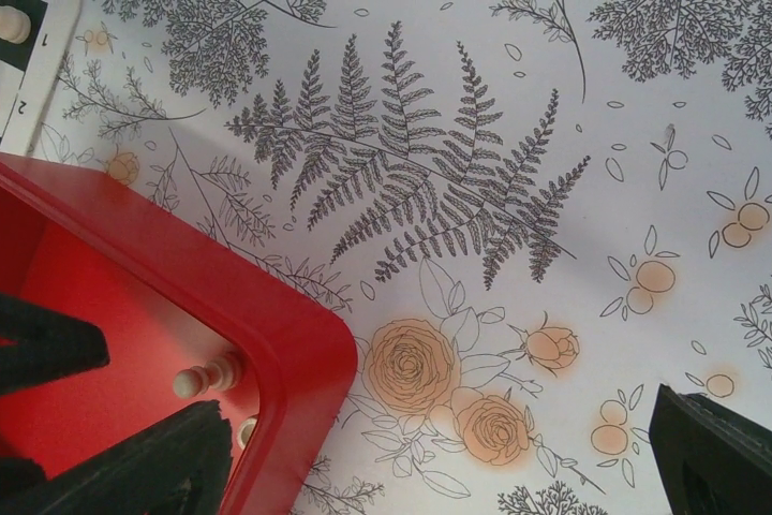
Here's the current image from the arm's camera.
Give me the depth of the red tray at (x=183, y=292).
Somewhere near 14.7 centimeters.
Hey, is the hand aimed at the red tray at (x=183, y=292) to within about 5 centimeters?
no
